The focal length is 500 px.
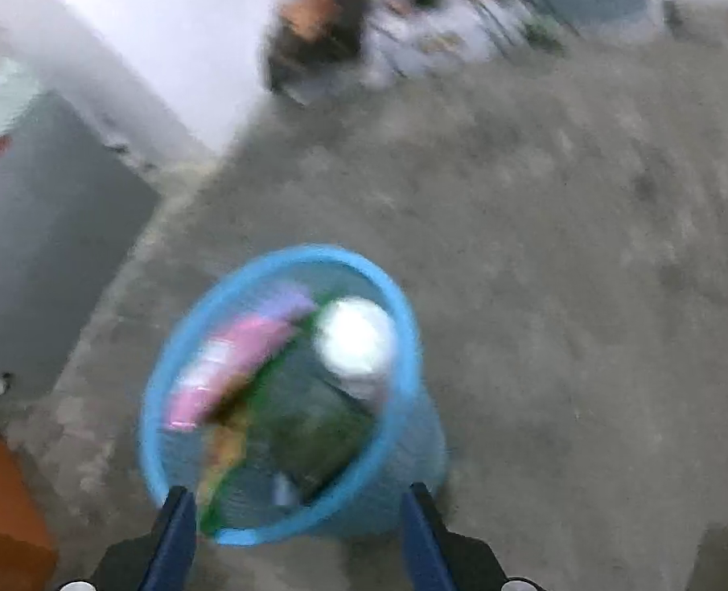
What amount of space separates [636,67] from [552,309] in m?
0.540

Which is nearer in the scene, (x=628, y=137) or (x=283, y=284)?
(x=283, y=284)

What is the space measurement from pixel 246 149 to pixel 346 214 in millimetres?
492

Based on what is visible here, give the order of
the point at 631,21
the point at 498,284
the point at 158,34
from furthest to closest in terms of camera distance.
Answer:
1. the point at 158,34
2. the point at 631,21
3. the point at 498,284

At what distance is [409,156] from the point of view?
2.805 feet

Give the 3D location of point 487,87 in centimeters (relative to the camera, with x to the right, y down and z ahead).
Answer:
(24.3, -40.2, 87.6)

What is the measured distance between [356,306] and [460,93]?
681 mm

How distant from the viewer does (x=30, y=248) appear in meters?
0.895

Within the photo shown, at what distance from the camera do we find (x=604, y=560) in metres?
0.383

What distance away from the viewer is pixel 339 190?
35.03 inches

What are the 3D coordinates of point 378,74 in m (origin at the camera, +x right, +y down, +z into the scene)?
(0.044, -0.482, 1.009)

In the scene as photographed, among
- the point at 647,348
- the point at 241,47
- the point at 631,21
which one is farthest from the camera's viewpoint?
the point at 241,47

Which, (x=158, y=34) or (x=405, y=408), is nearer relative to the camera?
(x=405, y=408)

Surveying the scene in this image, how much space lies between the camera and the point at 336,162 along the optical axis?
95.0 cm

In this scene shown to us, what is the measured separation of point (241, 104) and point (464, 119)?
2.045 feet

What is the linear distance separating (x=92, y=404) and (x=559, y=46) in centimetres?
120.1

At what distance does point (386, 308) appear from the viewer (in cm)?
39.4

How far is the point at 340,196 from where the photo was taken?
88.0cm

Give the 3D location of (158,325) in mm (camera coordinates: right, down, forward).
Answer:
(-411, 52, 940)

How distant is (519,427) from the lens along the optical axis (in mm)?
501

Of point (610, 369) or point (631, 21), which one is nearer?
point (610, 369)

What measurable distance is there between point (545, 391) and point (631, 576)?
217mm

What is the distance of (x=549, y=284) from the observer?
583mm
